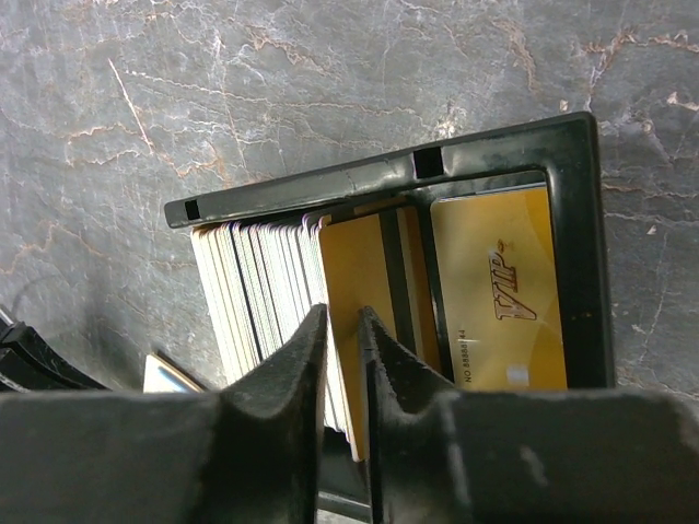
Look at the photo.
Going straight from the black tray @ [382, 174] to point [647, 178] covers four inches.
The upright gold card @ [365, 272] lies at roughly six inches from the camera.
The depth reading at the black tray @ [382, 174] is four inches.
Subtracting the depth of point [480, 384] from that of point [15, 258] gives ten inches.
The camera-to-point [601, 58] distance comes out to six inches.
